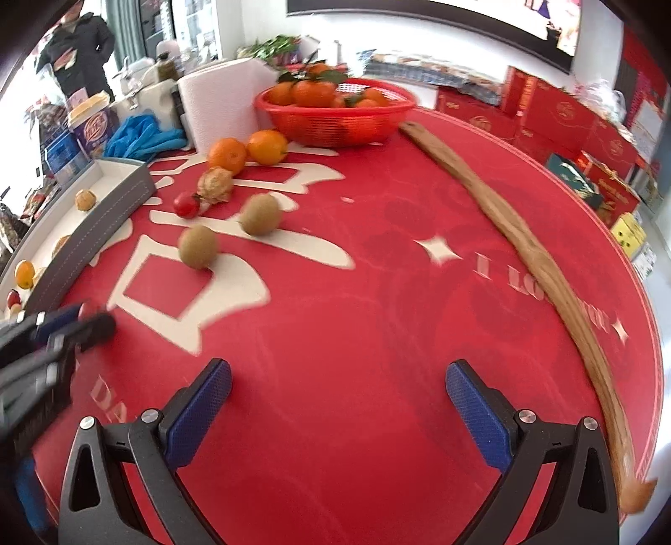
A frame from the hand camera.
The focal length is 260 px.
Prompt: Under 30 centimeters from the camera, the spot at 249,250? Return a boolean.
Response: True

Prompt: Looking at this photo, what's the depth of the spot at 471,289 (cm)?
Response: Maybe 13.8 centimeters.

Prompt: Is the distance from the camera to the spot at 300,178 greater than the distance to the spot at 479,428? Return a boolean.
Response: True

